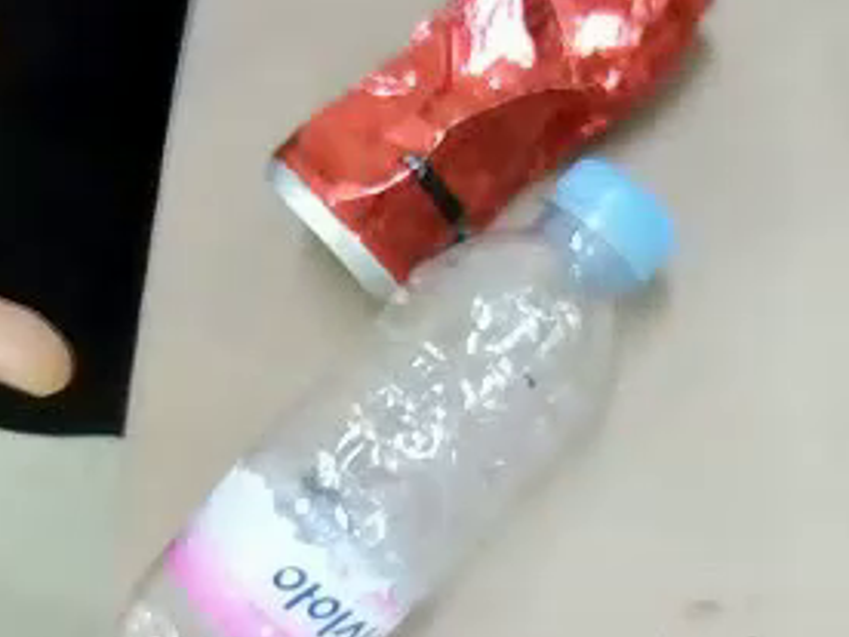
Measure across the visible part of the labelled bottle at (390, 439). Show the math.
Real size ~ 5.3 cm
Opposite edges: (329, 381), (487, 531)
Size in the image = sqrt((487 - 329)**2 + (531 - 381)**2) = 218 px
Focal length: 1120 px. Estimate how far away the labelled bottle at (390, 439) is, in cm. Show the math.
Depth = focal length * real size / size in the image = 1120 * 5.3 / 218 = 27.2 cm
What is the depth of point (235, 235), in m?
0.335
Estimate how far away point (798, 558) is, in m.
0.255
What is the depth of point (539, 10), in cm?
27.5
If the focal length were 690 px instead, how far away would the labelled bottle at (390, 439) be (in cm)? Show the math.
Depth = focal length * real size / size in the image = 690 * 5.3 / 218 = 16.8 cm
